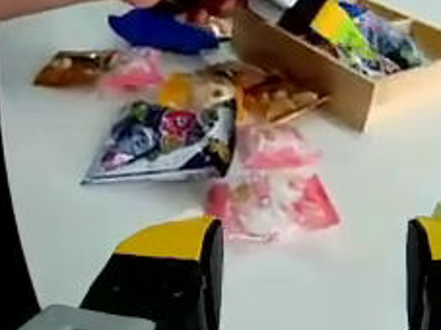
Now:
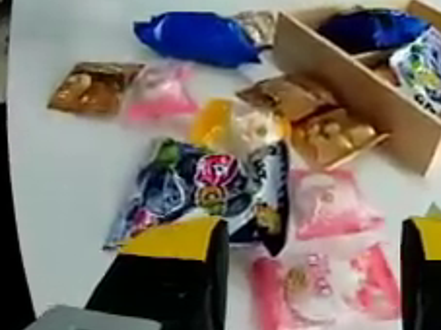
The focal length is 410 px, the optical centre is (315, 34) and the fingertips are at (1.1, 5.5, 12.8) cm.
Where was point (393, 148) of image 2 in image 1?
[333, 109]
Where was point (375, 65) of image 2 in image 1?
[317, 41]
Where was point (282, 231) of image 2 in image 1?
[230, 159]
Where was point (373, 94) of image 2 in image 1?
[316, 65]
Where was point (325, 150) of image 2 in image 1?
[272, 109]
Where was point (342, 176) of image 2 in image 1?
[287, 129]
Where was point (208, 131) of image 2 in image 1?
[172, 96]
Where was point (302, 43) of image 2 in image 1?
[255, 31]
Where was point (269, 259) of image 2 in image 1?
[219, 183]
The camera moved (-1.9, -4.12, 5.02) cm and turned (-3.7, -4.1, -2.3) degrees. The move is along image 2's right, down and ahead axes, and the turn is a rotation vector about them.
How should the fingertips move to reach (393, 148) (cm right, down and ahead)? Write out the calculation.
Match in image 1: (333, 109)
Lens distortion: small
With the camera's turn undone = (333, 109) rotated by (3.7, 4.1, 2.3) degrees = (360, 83)
Disparity in y = 83 - 148 = -65 px
Pixels from centre = 83 - 34 = 49 px
Depth = (focal length · move down - pixels from centre · move ahead) / disparity = (410 · (-4.12) - 49 · 5.02) / (-65) = (-1689.2 - 245.98) / (-65) = -1935.18 / (-65) = 29.8 cm
Right of the camera ≈ 5.9 cm
Down from the camera ≈ 8.6 cm
Offset = (right, down, depth) - fingertips = (5.9, 8.6, 29.8) - (1.1, 5.5, 12.8) = (4.8, 3.1, 17.0) cm
Between the fingers? no
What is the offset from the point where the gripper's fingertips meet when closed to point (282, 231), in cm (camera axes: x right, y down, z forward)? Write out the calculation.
Match in image 1: (230, 159)
Lens distortion: too large to triangulate
Estimated depth ≈ 17.8 cm
Right of the camera ≈ -1.5 cm
Down from the camera ≈ 9.4 cm
Offset = (right, down, depth) - fingertips = (-1.5, 9.4, 17.8) - (1.1, 5.5, 12.8) = (-2.6, 3.9, 5.0) cm
Between the fingers? no
